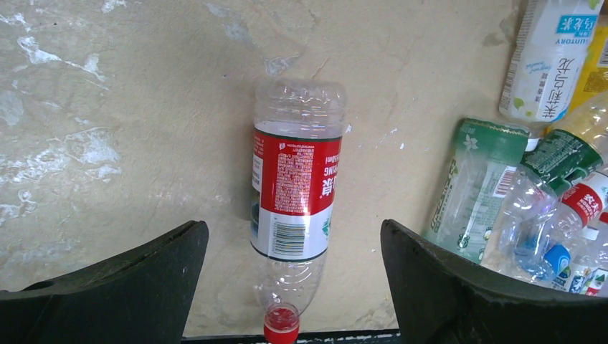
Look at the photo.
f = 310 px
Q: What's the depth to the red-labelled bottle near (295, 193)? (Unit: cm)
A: Looks like 20.6 centimetres.
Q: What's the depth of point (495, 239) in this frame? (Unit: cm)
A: 47.0 centimetres, roughly.
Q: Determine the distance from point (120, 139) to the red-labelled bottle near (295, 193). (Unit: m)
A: About 0.121 metres apart.
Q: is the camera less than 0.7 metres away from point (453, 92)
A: yes
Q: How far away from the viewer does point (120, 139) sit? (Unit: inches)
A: Depth: 8.0 inches.
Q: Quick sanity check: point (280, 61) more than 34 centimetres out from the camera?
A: no
